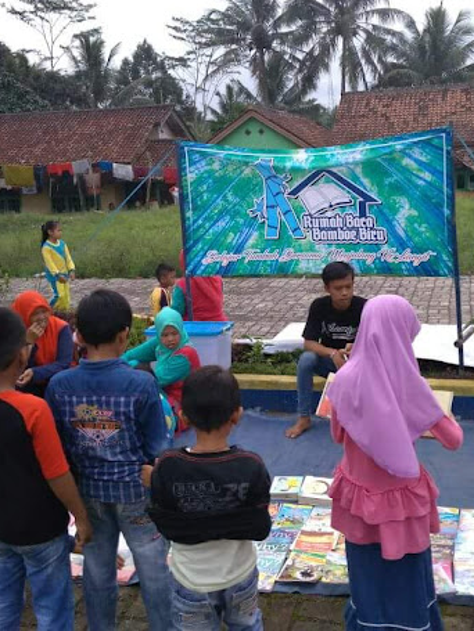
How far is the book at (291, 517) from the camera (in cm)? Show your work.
Edge pixels: (271, 510), (311, 511)
True span ≈ 22.3 cm
Apparent span = √((311 − 271)² + (511 − 510)²) = 40 px
Focal length ≈ 660 px
Distance from the camera = focal length × true span / apparent span = 660 × 22.3 / 40 = 367.9 cm
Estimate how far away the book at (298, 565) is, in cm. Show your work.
Edge pixels: (277, 580), (326, 554)
True span ≈ 26.8 cm
Apparent span = √((326 − 277)² + (580 − 554)²) = 55 px
Distance from the camera = focal length × true span / apparent span = 660 × 26.8 / 55 = 321.6 cm
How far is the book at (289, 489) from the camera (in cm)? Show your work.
Edge pixels: (270, 488), (301, 488)
True span ≈ 18.1 cm
Apparent span = 301 − 270 = 31 px
Distance from the camera = focal length × true span / apparent span = 660 × 18.1 / 31 = 385.4 cm
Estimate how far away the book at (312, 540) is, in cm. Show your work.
Edge pixels: (295, 539), (337, 542)
True span ≈ 21.2 cm
Apparent span = √((337 − 295)² + (542 − 539)²) = 42 px
Distance from the camera = focal length × true span / apparent span = 660 × 21.2 / 42 = 333.1 cm
